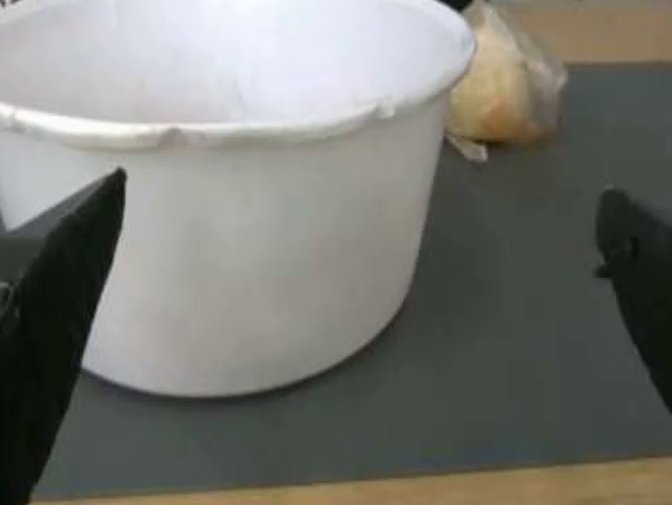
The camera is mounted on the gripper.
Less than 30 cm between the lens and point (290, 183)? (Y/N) Y.
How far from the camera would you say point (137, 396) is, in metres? 0.252 m.
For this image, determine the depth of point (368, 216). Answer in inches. 9.3 in.
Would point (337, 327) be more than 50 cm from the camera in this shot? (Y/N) N.
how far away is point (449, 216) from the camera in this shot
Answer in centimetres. 35.8 cm.
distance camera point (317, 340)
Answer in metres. 0.252 m.
